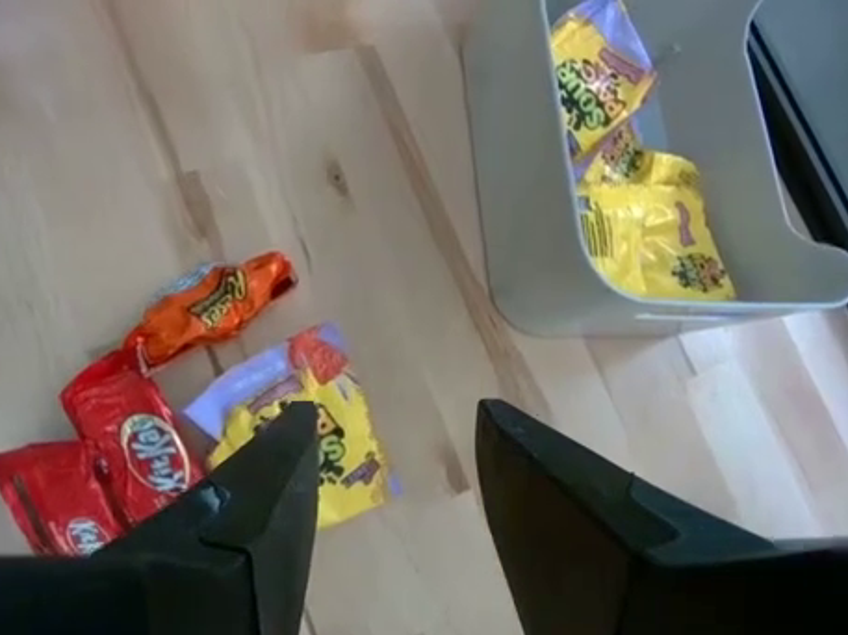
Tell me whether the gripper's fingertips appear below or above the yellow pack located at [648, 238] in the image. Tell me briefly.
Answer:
In the image, the gripper's fingertips are below the yellow pack located at [648, 238].
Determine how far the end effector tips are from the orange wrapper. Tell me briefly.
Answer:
150 mm from the fingertips.
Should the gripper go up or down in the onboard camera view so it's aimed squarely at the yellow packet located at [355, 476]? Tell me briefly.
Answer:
Looks like down.
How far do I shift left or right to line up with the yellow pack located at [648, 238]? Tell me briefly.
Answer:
135 mm to the right.
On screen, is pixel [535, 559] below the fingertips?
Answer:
Yes.
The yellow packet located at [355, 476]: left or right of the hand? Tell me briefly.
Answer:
It's left for the yellow packet located at [355, 476].
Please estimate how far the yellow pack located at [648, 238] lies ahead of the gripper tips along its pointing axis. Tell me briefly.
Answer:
Approx. 200 mm.
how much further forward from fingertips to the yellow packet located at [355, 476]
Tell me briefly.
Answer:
About 114 mm, forward only.
